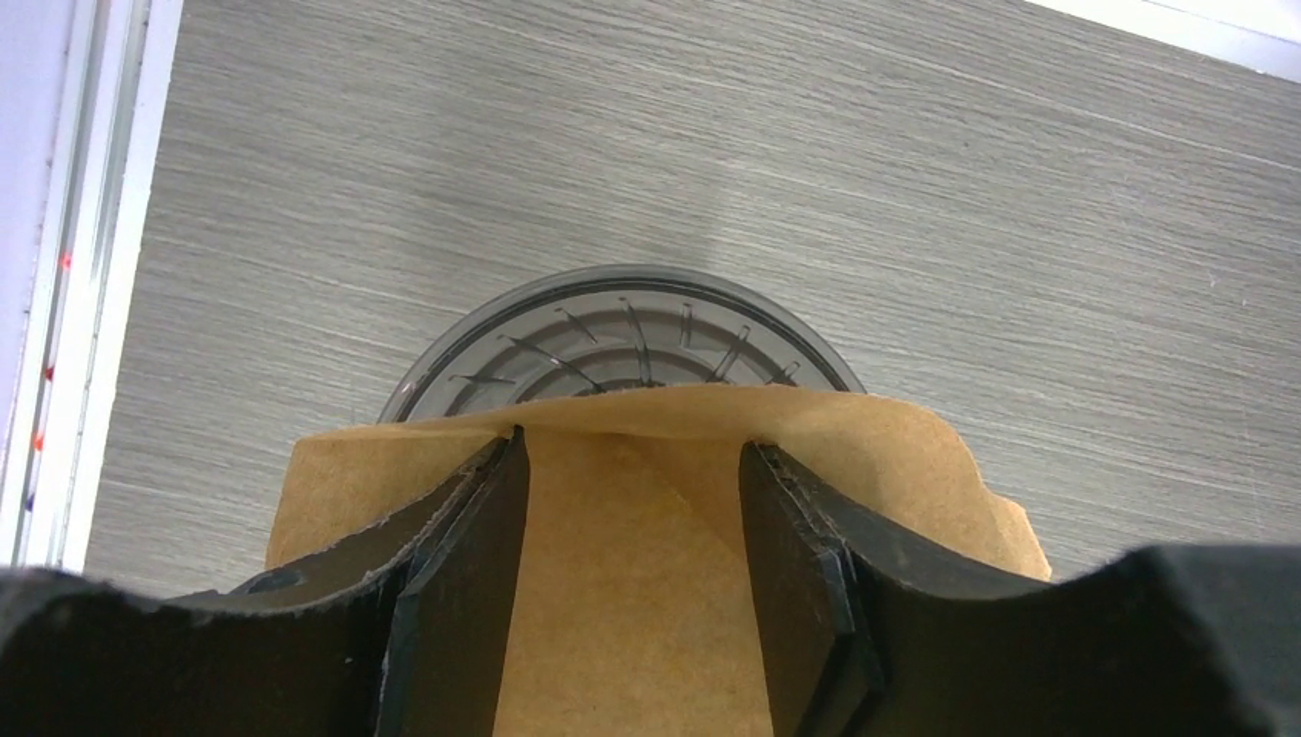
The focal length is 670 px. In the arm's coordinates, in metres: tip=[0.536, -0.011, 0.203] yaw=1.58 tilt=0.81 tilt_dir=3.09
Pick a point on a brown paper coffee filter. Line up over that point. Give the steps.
Brown paper coffee filter: at (634, 660)
Spot straight below the gripper: (636, 451)
Error right in the picture ~ -0.001 m
Error up in the picture ~ -0.045 m
Picture right, in the arm's axes = (cos(yaw), sin(yaw)) = (cos(1.58), sin(1.58)) = (-0.009, 1.000)
Picture up, in the arm's axes = (-sin(yaw), cos(yaw)) = (-1.000, -0.009)
Move = error right * picture right + error up * picture up = -0.001 * (-0.009, 1.000) + (-0.045) * (-1.000, -0.009) = (0.045, -0.001) m
New position = tip + move = (0.536, -0.011) + (0.045, -0.001) = (0.581, -0.012) m
Length of the move = sqrt(0.045**2 + (-0.001)**2) = 0.045 m
Lined up before moving (within 0.02 m)? 0.045 >= 0.02, so no
